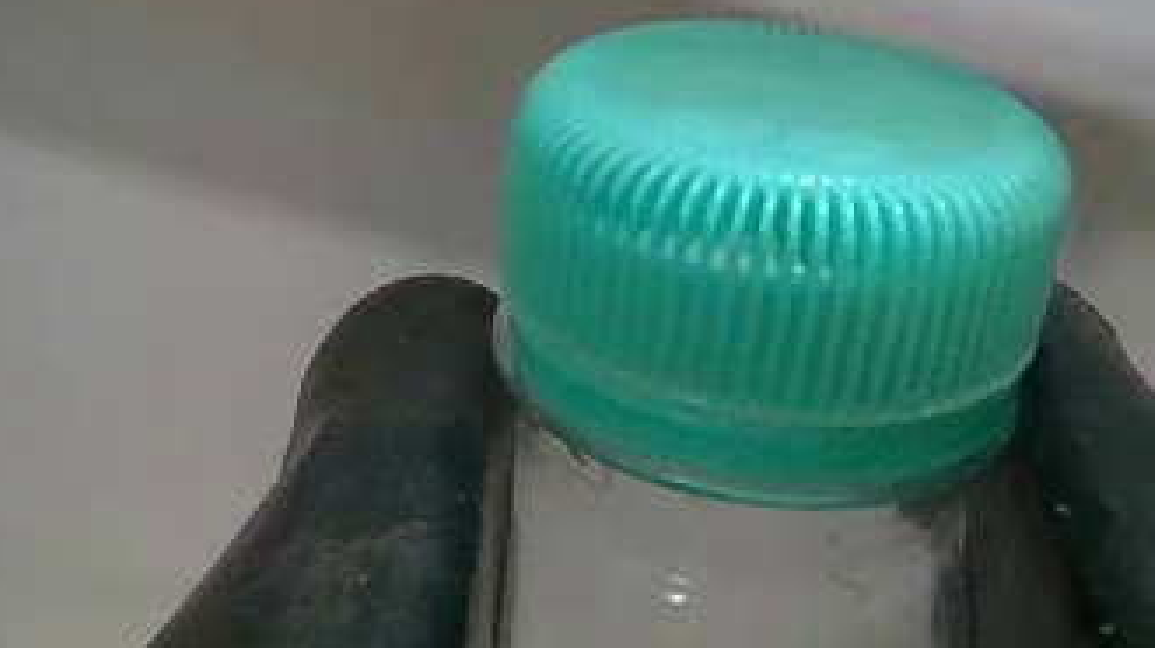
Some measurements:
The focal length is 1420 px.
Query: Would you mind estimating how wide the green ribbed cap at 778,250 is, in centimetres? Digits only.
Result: 3.0
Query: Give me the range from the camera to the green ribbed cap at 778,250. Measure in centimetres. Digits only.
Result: 6.7
